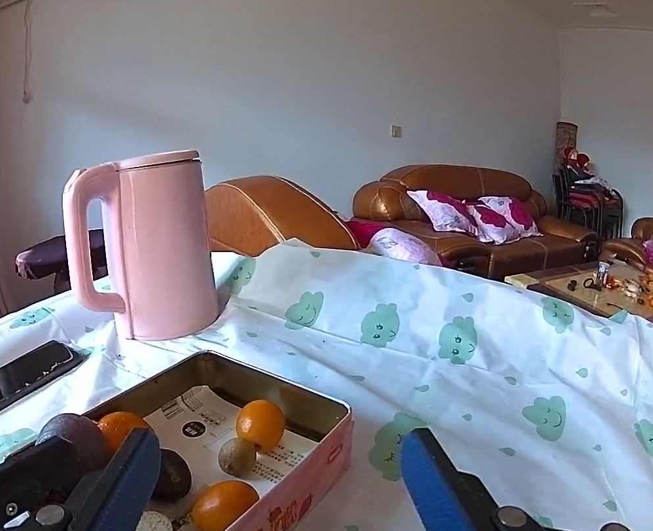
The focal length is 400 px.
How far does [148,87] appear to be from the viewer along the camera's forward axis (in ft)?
6.769

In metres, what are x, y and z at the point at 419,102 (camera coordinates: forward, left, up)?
(2.983, -0.757, 1.315)

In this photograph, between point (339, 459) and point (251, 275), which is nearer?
point (339, 459)

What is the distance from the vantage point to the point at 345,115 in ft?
8.923

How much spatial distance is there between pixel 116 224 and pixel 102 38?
2.231 meters

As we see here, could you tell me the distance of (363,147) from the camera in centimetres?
284.8

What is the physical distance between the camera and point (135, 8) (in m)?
1.880

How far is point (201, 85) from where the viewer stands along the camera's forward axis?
2.219 m

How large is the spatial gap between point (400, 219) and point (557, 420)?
2.345 metres

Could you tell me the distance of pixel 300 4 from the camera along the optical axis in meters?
2.362

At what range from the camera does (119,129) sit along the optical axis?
2.044m

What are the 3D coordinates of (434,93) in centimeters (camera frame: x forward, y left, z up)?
(302.7, -90.4, 143.3)

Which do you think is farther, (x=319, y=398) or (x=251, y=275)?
(x=251, y=275)

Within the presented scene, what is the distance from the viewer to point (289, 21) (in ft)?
7.753

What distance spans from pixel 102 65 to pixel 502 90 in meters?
3.367

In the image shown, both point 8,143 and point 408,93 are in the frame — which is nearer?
point 8,143

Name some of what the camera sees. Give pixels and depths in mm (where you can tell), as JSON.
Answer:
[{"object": "pink kettle", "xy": [150, 246], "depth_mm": 414}, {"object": "black phone", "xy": [25, 380], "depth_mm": 316}, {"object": "big purple fruit", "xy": [74, 439]}, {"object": "pink tin box", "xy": [274, 505], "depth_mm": 180}]

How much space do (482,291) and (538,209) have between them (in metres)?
3.458
